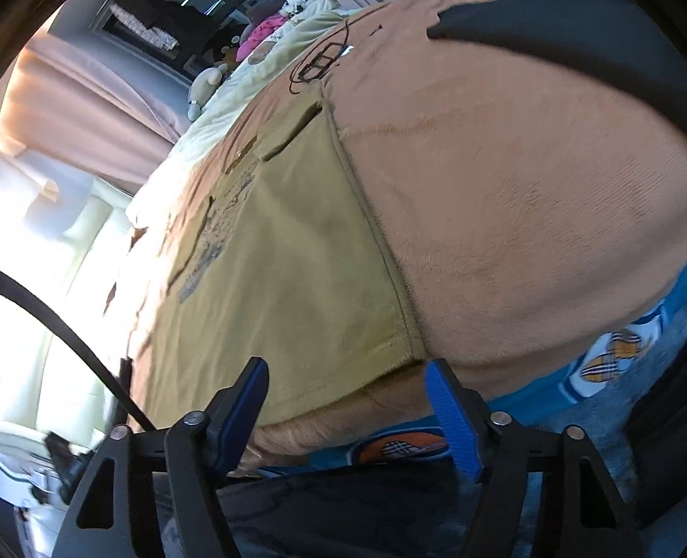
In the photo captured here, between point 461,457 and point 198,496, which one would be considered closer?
point 198,496

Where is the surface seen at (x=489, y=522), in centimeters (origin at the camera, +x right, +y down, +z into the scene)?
(3.1, 5.0, 3.9)

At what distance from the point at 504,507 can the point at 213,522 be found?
63mm

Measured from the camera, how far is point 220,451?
0.218 feet

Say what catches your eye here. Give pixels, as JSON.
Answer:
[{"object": "black garment", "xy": [580, 35]}, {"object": "blue patterned cloth", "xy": [603, 361]}, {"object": "bedspread", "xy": [510, 209]}, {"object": "shirt", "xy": [283, 277]}]

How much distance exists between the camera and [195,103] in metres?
1.332

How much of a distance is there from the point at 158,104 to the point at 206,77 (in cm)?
32.8

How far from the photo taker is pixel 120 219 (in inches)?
58.21

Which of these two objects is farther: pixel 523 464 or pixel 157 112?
pixel 157 112

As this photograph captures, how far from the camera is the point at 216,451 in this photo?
0.216 feet

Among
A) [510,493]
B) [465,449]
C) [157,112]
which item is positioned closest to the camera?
[510,493]

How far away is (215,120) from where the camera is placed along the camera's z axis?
1.090 metres

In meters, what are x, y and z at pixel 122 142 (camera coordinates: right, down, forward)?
(-1.390, -0.885, 1.298)

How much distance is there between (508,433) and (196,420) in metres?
0.093

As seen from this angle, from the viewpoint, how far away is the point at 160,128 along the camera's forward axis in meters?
1.343

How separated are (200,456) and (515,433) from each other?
3.52 inches

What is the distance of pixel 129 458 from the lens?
5.4 cm

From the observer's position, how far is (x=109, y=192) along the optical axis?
1416 mm
